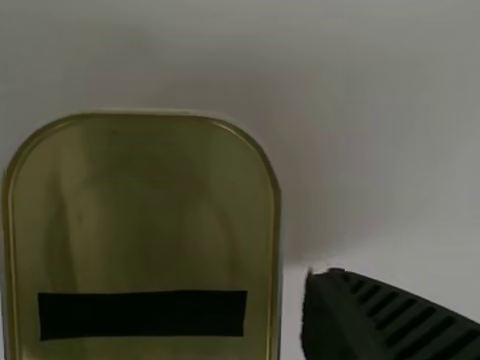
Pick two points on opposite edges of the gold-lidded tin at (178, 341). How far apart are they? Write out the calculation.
True size ~ 5.8 cm
Edges: (4, 341), (277, 341)
Size in pixels = 277 - 4 = 273 px
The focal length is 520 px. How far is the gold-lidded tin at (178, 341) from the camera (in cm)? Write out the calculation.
Depth = focal length * true size / size in pixels = 520 * 5.8 / 273 = 11.0 cm
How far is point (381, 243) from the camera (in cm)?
15.3
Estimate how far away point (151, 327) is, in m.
0.109
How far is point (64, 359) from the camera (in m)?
0.110
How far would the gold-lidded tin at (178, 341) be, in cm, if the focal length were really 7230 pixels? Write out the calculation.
Depth = focal length * true size / size in pixels = 7230 * 5.8 / 273 = 153.6 cm
